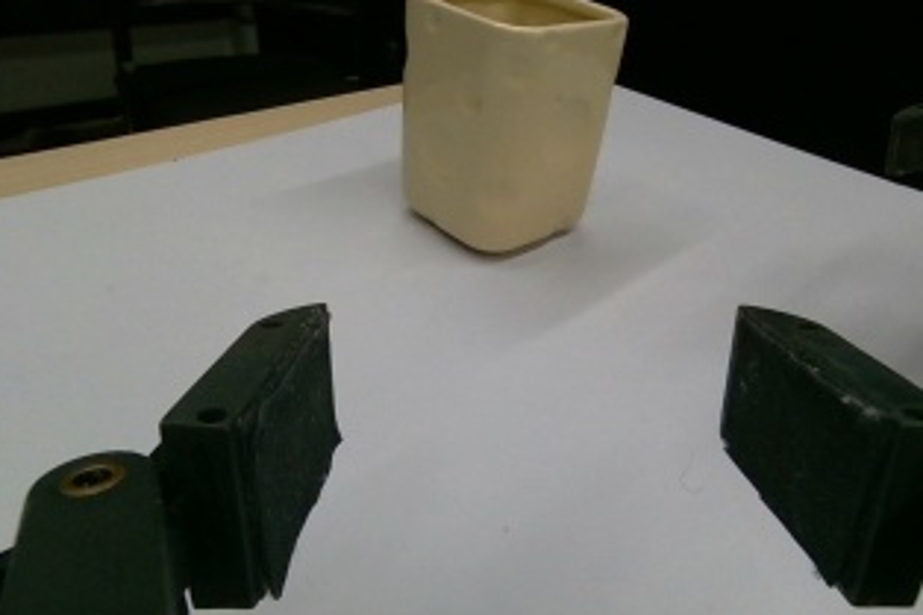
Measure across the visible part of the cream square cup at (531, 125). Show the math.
Real span ≈ 9.7 cm
Opposite edges: (404, 125), (604, 125)
Apparent span = 604 − 404 = 200 px
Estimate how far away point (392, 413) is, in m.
0.233
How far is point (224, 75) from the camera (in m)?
1.122
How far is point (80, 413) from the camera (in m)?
0.217
